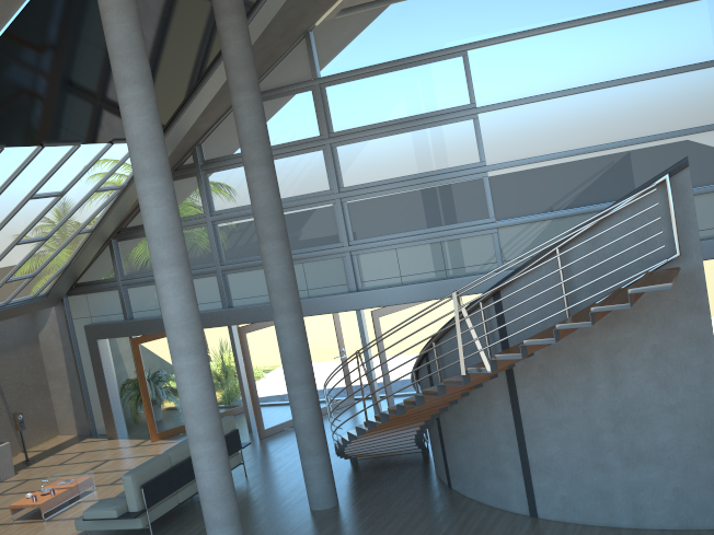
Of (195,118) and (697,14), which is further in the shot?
(195,118)

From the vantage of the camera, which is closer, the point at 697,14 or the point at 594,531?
the point at 594,531

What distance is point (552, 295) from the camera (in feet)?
32.6

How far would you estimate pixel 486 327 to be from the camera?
1054 centimetres

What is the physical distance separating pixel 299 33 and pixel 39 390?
9.37 metres

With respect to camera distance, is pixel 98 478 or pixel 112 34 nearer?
pixel 112 34

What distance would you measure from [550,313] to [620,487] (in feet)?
6.25

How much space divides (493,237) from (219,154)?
4.98m

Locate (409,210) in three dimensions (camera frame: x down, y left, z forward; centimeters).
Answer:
(-90, -83, 1550)

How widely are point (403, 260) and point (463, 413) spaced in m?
4.67

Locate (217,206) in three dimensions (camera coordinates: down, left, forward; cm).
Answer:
(-106, 243, 1692)

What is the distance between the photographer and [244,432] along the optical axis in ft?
56.8

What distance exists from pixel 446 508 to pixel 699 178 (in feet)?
21.0

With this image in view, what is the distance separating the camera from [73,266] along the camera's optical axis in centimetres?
1793

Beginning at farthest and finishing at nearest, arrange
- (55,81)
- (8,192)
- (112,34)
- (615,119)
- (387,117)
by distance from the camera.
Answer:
(387,117), (615,119), (8,192), (55,81), (112,34)

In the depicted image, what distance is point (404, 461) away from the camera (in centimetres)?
1373

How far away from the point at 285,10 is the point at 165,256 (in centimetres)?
592

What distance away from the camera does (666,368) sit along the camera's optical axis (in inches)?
371

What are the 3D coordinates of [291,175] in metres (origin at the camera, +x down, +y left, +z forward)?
(-1.53, 1.08, 16.17)

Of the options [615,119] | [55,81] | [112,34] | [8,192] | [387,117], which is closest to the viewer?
[112,34]

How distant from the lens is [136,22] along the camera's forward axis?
31.9 feet

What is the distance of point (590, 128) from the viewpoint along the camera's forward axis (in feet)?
47.7

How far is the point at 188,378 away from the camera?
9.92 meters
